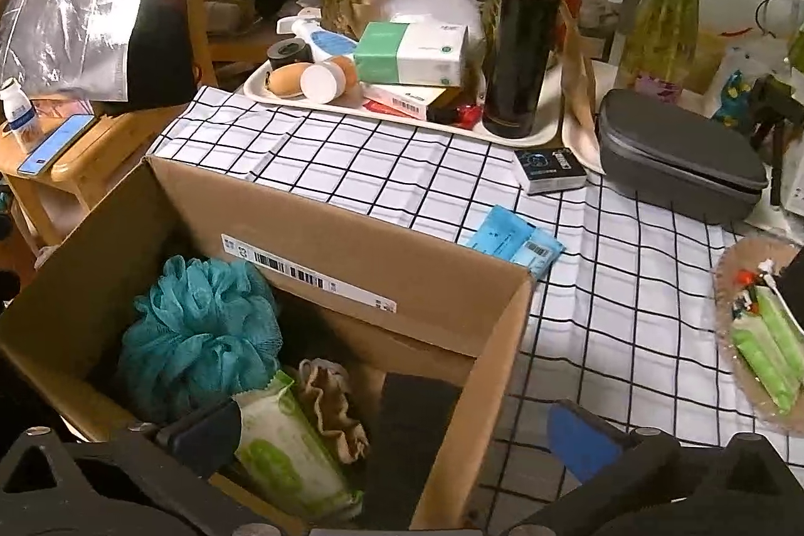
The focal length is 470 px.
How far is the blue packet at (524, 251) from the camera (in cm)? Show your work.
Actual span ≈ 7.7 cm
Edges: (481, 225), (550, 266)
Span in pixels = √((550 − 481)² + (266 − 225)²) = 80 px
Distance = focal length × actual span ÷ span in pixels = 470 × 7.7 ÷ 80 = 45.2 cm
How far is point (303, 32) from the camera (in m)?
0.649
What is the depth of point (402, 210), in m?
0.474
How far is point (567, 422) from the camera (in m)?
0.116
